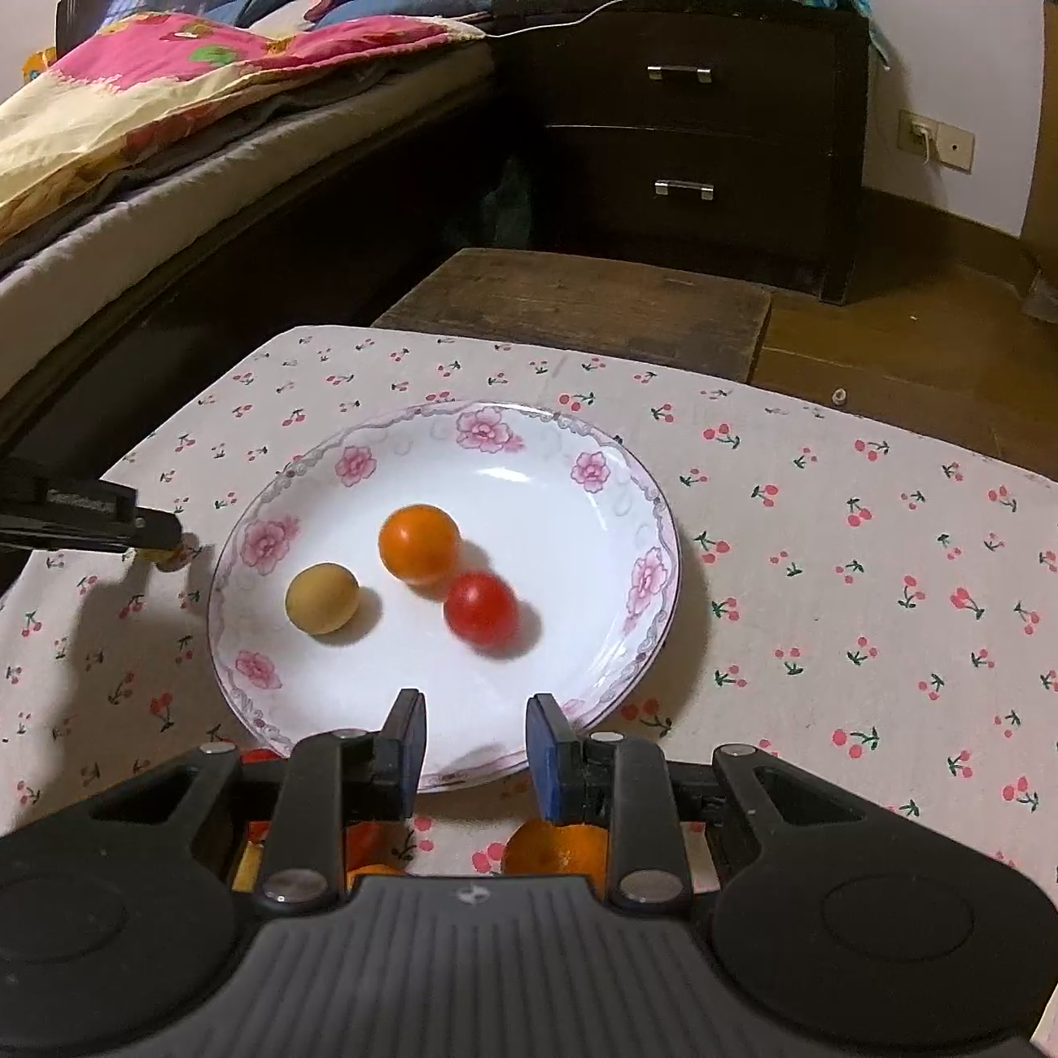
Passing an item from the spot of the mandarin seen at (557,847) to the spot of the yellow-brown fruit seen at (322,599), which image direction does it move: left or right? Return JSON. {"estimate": "left"}
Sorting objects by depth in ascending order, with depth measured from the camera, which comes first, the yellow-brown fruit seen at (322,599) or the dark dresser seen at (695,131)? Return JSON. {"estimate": "the yellow-brown fruit"}
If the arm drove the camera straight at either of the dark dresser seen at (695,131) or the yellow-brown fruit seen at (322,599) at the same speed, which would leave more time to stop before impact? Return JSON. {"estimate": "the dark dresser"}
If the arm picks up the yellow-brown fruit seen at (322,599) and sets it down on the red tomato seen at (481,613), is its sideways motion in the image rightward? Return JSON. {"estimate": "yes"}
